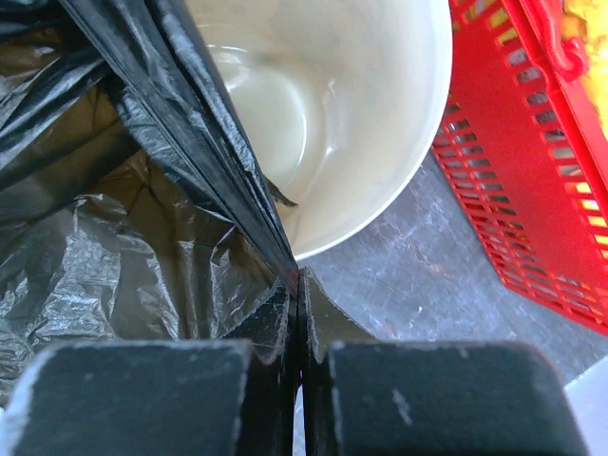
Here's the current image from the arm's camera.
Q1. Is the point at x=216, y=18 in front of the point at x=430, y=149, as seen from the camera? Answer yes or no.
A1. Yes

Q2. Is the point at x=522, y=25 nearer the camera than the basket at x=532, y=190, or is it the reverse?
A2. The point at x=522, y=25

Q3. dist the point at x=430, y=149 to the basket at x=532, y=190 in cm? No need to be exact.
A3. 16 centimeters

